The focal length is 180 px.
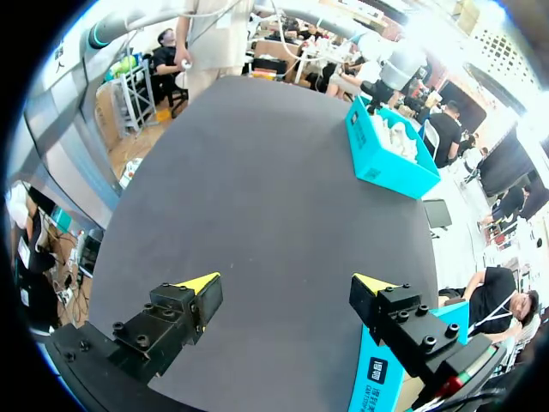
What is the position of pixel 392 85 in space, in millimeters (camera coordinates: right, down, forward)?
(351, -420, 416)

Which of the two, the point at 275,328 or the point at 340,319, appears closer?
the point at 275,328

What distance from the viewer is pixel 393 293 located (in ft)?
0.23

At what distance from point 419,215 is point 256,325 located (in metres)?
0.63

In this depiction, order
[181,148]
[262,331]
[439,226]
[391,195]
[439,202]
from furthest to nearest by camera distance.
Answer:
[439,202] → [439,226] → [391,195] → [181,148] → [262,331]

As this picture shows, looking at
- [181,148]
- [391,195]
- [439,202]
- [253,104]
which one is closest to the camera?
[181,148]

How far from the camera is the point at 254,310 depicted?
29.9 centimetres

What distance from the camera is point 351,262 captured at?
15.29 inches

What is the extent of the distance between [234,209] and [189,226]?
0.358 feet

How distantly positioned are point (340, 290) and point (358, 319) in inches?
3.36

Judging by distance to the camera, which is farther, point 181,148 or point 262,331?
point 181,148

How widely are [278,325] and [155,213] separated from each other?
35.8cm

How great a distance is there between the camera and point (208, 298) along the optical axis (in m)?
0.09

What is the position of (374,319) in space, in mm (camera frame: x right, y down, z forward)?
(45, 55, 72)

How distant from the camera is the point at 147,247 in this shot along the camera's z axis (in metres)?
0.30

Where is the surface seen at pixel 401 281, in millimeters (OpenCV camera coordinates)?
(306, 188, 390)

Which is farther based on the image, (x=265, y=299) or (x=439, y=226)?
(x=439, y=226)

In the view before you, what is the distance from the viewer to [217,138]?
48.1 centimetres

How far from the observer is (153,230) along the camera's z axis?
31.8cm

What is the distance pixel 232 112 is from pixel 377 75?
6.765 ft

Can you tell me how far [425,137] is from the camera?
4.897ft

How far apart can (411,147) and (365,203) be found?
34.4cm

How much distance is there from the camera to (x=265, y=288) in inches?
12.74
